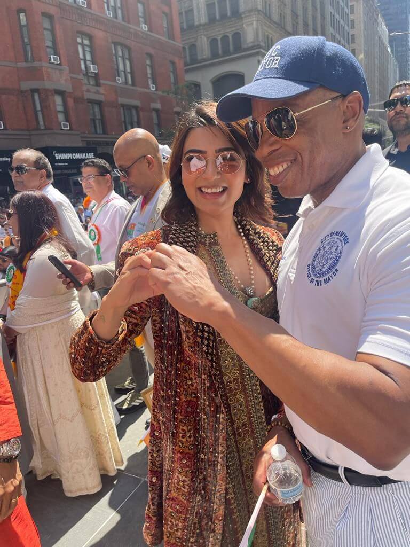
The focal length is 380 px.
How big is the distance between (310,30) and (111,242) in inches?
2310

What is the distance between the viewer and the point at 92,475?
2859 mm

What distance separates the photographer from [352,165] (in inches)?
47.5

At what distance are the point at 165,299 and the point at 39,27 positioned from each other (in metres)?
24.3

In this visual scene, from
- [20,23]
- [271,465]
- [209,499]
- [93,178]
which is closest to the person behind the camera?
[271,465]

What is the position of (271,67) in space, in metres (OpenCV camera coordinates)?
(0.21, -0.65, 1.21)

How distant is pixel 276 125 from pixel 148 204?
2.24m

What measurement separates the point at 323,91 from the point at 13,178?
4096mm

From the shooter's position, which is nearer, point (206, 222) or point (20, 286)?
point (206, 222)

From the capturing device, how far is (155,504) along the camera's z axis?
174 centimetres

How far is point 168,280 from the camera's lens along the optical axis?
3.43ft

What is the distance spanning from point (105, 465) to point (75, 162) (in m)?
21.4

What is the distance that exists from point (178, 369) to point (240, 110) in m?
1.05

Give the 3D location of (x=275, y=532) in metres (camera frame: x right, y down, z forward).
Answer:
(0.32, 1.18, 1.74)

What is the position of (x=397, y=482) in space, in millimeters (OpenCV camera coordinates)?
(547, 594, 1089)

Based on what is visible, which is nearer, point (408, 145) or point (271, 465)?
point (271, 465)

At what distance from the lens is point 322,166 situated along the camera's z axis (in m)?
1.19

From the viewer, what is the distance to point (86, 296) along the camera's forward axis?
358 cm

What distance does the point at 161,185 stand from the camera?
3.38 metres

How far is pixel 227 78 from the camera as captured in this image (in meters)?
38.3

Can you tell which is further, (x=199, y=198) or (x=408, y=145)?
(x=408, y=145)

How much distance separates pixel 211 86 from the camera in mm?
39406

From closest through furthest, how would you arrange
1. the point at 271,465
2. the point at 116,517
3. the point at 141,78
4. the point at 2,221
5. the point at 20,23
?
the point at 271,465
the point at 116,517
the point at 2,221
the point at 20,23
the point at 141,78
